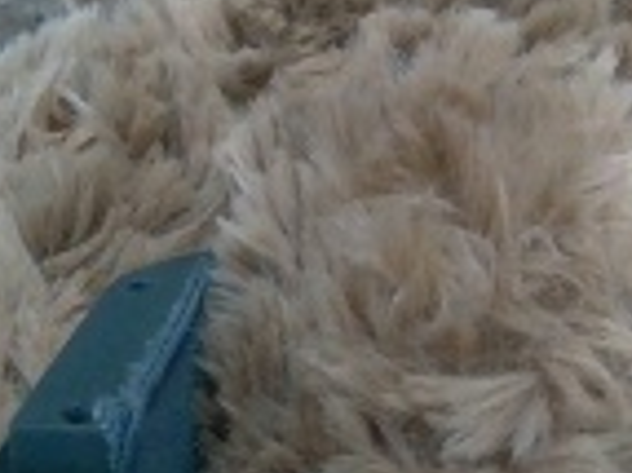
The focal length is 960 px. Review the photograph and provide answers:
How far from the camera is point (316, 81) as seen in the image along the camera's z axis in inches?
3.74

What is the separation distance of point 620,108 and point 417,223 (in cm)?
2.4

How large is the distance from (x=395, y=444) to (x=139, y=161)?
1.50 inches

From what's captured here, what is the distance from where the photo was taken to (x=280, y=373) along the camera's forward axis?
0.09m

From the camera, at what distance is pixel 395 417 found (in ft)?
0.28

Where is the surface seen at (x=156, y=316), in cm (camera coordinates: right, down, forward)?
(-1.3, 0.7, 8.2)

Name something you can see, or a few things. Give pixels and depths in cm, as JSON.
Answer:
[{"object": "plush", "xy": [461, 400], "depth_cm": 8.3}]

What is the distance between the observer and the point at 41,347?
9.5 cm

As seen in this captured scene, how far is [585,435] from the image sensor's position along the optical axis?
82mm

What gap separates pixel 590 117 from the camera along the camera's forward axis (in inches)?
3.58

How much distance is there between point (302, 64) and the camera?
9.7 centimetres

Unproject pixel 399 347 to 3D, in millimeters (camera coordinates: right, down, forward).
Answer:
(8, 10, 86)

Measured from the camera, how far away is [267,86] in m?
0.10
